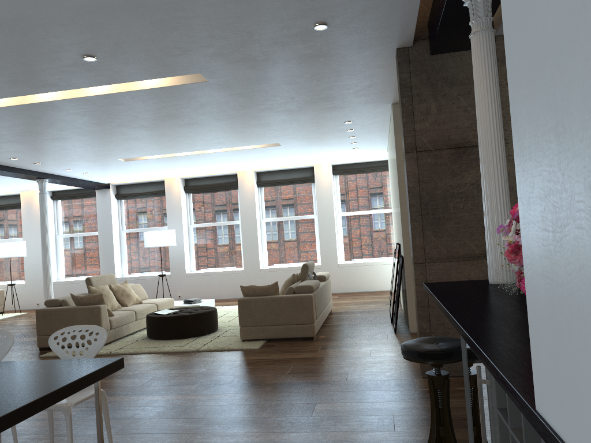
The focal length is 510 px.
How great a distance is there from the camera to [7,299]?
13.1 m

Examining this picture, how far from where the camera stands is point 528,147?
0.97 metres

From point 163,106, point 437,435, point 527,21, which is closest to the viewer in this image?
point 527,21

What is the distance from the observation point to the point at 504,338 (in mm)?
1736

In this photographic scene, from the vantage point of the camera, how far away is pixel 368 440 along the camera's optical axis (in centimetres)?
328

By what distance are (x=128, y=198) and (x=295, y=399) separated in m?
9.86

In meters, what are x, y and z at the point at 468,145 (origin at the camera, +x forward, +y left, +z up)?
(4.56, -1.55, 0.68)

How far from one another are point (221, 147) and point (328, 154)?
2.50 m

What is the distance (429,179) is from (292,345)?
2.90 metres

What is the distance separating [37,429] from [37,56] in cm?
301

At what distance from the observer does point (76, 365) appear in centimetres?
272

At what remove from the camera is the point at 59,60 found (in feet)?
14.5

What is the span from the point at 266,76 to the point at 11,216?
1113 centimetres

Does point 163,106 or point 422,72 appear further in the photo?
point 163,106

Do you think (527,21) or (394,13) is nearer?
(527,21)

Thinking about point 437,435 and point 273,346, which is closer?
point 437,435

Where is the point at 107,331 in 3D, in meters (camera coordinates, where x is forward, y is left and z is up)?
(7.23, 2.65, -1.55)

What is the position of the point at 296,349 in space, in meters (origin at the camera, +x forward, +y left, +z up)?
(6.14, -0.02, -1.53)

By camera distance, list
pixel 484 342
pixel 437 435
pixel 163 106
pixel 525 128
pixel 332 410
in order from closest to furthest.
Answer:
pixel 525 128
pixel 484 342
pixel 437 435
pixel 332 410
pixel 163 106

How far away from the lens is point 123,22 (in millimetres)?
3763

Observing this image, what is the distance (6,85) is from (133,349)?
3575 mm

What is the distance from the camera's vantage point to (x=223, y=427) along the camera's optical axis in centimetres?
369

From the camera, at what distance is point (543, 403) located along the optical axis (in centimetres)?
100
